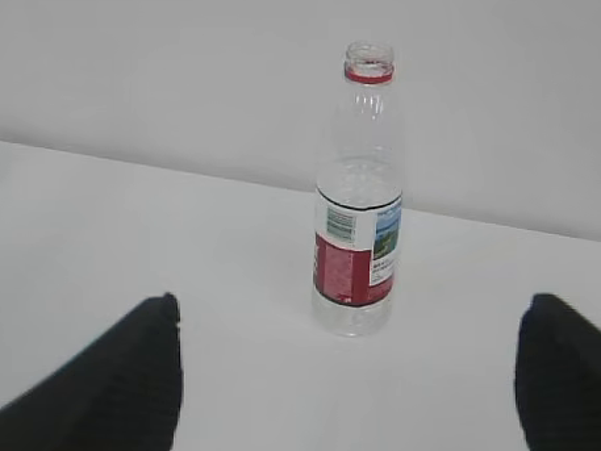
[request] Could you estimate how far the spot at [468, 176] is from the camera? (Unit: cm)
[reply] ~61 centimetres
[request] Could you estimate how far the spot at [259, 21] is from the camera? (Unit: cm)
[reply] ~59 centimetres
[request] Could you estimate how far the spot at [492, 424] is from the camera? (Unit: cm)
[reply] ~44 centimetres
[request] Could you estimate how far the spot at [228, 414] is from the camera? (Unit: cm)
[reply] ~45 centimetres
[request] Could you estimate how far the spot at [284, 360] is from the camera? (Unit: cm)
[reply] ~48 centimetres
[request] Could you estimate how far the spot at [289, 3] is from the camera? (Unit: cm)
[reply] ~57 centimetres
